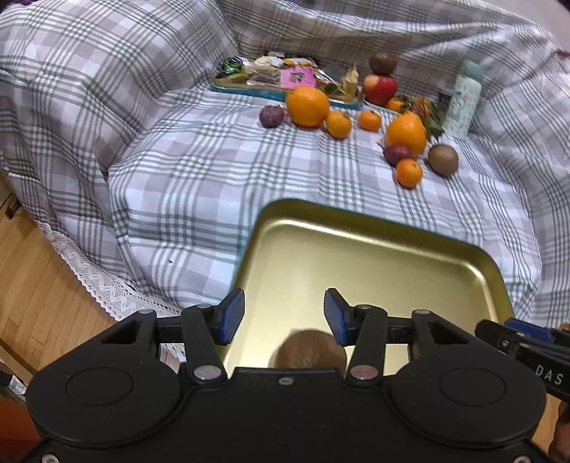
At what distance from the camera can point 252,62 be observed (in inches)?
18.54

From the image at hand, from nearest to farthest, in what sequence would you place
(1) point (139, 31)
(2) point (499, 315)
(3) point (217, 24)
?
(2) point (499, 315), (1) point (139, 31), (3) point (217, 24)

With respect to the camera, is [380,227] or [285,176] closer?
[380,227]

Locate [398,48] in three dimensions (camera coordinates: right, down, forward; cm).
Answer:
(25.9, -42.8, 47.3)

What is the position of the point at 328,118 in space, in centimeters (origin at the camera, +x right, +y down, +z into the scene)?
(6.3, -17.5, 38.0)

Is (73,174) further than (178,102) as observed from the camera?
No

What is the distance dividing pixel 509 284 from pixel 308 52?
25.32 inches

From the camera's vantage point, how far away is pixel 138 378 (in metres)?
0.051

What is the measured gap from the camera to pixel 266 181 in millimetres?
308

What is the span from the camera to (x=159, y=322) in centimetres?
8.9

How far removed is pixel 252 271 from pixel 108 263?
29.1 cm

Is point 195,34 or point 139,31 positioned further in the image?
point 195,34

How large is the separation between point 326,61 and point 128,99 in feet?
1.549

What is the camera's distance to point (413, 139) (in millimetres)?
354

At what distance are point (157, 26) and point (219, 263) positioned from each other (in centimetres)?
41.9

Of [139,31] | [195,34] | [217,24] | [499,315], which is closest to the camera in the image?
[499,315]

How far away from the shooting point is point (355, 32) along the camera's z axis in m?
0.442

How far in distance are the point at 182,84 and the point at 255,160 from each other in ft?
0.867

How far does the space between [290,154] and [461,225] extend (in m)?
0.255

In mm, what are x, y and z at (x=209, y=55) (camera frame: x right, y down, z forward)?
(-169, -385, 469)

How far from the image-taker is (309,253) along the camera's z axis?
27.4cm

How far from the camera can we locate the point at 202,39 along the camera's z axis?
0.427m

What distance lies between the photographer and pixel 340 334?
0.103 metres
